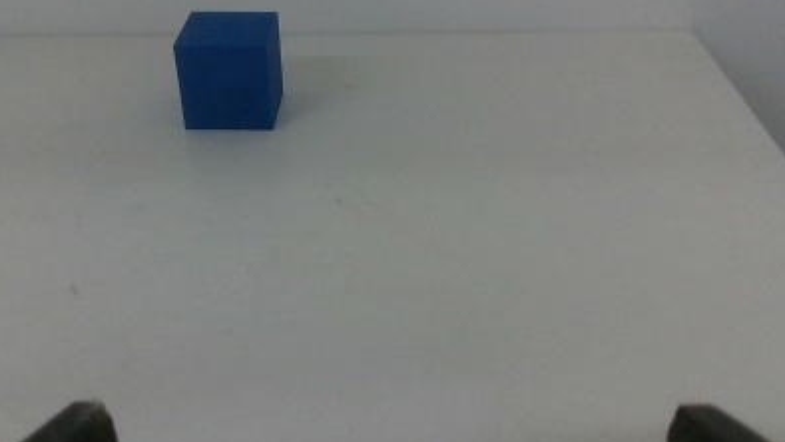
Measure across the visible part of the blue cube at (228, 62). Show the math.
Actual size ≈ 6.6 cm
Edges: (228, 12), (228, 128)
Size in pixels = 128 − 12 = 116 px
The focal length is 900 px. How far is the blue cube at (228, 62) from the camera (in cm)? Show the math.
Depth = focal length × actual size / size in pixels = 900 × 6.6 / 116 = 51.2 cm
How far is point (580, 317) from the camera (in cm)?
37.2
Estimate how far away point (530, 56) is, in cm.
60.0
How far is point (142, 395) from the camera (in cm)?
34.1
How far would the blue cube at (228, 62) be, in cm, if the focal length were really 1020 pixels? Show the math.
Depth = focal length × actual size / size in pixels = 1020 × 6.6 / 116 = 58.0 cm
